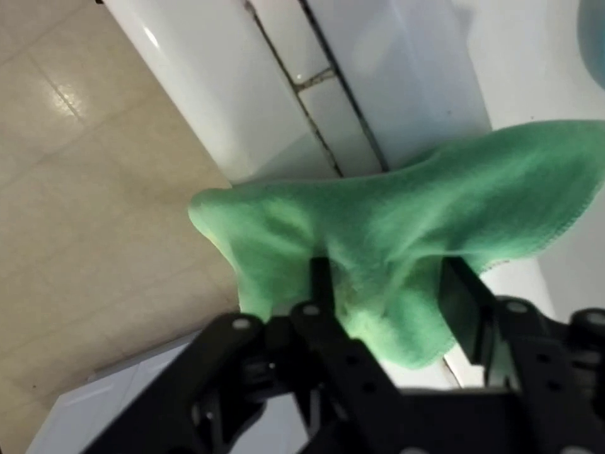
The extra depth of point (x=125, y=248) over point (x=452, y=108) is 1.14 m.
The extra depth of point (x=116, y=56) over point (x=482, y=197) is 0.87 m.
Point (x=116, y=56) and point (x=125, y=248) are 0.52 m apart.
The segment joining point (x=137, y=340) and point (x=60, y=286) has a length of 0.29 m.
The real-world distance between point (x=452, y=108) and point (x=482, y=197) is approximately 0.03 m.
In this image, the depth of point (x=46, y=308) is roughly 1.44 m.
